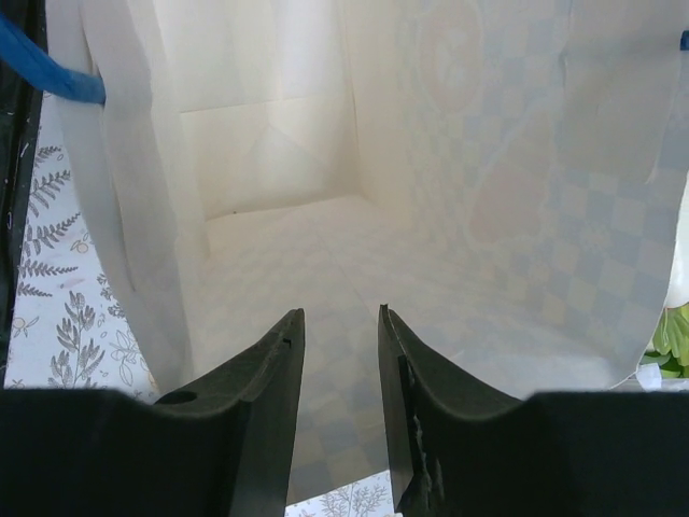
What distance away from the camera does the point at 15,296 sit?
0.314 meters

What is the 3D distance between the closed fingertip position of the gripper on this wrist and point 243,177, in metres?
0.240

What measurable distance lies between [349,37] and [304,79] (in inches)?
2.04

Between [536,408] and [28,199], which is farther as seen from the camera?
[28,199]

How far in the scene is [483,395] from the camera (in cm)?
7.6

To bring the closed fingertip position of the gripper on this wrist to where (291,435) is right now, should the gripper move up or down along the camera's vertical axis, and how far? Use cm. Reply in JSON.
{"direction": "down", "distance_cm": 2.7}

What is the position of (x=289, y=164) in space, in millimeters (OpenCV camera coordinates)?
(-49, -86, 370)

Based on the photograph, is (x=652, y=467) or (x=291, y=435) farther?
(x=291, y=435)

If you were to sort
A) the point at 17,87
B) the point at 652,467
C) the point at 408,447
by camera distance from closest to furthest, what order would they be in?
1. the point at 652,467
2. the point at 408,447
3. the point at 17,87

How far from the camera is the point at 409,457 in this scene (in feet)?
0.253

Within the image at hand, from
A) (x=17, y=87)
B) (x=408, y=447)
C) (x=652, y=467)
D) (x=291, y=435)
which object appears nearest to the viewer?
(x=652, y=467)

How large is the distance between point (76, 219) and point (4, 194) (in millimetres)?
48

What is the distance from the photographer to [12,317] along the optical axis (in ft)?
1.034

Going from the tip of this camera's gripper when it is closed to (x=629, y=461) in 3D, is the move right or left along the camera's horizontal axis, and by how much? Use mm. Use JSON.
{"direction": "right", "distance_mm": 22}

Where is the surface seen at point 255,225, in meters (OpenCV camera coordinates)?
(-0.074, -0.031, 0.353)

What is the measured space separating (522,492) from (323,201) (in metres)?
0.360

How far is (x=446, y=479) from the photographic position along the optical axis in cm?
6.0

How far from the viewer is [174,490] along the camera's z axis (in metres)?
0.046

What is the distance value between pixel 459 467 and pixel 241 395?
39mm

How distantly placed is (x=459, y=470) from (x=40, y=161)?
354 mm

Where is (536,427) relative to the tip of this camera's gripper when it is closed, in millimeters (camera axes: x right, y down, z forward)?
(17, -6, -115)

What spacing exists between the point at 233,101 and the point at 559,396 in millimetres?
352

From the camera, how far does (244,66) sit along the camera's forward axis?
0.337 meters

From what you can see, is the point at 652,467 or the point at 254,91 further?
the point at 254,91

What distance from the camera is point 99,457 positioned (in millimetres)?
32

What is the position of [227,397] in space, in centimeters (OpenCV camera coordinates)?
(-2.1, 2.4, 7.4)

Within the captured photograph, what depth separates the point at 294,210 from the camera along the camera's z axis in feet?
1.225
